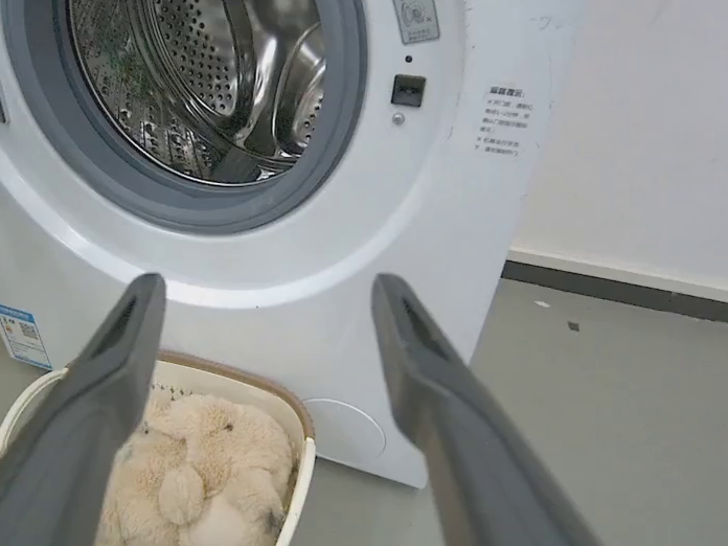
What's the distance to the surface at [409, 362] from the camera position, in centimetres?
The depth is 9.0 centimetres.
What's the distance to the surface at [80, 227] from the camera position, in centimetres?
The depth is 52.1 centimetres.
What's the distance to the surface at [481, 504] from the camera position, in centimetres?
The depth is 7.0 centimetres.
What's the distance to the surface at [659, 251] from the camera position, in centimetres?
The depth is 95.1 centimetres.
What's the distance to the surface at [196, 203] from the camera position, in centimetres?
The depth is 50.2 centimetres.
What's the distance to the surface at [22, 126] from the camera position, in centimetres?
The depth is 46.2 centimetres.
